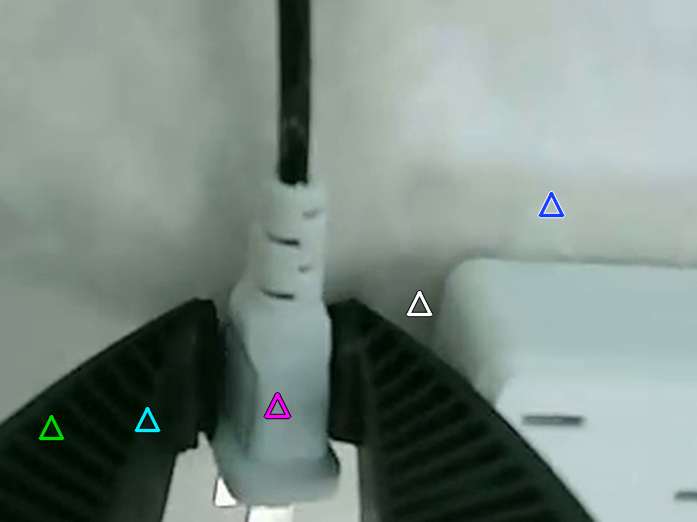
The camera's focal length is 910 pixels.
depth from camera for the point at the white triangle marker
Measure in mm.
123 millimetres.
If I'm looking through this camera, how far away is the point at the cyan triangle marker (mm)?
104 millimetres.
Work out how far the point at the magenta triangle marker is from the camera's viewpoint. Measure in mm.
113 millimetres.
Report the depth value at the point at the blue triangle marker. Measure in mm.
115 millimetres.
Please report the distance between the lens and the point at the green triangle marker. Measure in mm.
100 millimetres.
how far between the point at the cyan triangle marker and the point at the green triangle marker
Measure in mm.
11 millimetres.
